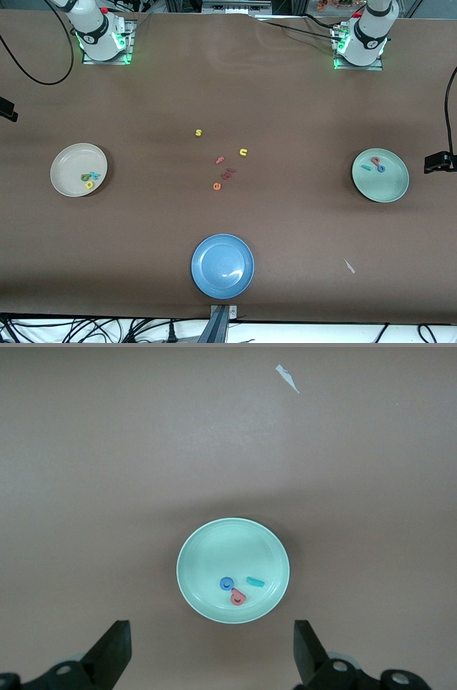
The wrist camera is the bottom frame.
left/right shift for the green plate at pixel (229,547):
right: 0.8 cm
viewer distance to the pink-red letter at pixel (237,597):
51.1 cm
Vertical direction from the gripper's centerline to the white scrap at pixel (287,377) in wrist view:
up
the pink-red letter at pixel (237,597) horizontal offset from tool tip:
right: 2.3 cm
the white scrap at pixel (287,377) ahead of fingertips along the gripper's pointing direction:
30.1 cm
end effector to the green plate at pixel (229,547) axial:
33.2 cm
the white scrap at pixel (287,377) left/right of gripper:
right
